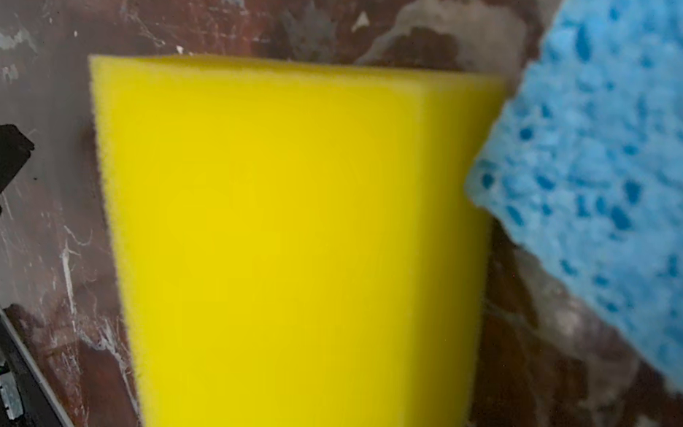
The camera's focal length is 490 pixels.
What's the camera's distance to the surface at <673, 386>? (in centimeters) approx. 6.8 centimeters
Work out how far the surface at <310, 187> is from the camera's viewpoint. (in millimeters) approx. 75 millimeters
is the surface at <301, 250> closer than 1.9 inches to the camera no
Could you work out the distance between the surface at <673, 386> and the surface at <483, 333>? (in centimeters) approx. 3.1 centimeters
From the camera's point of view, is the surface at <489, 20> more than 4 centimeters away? yes
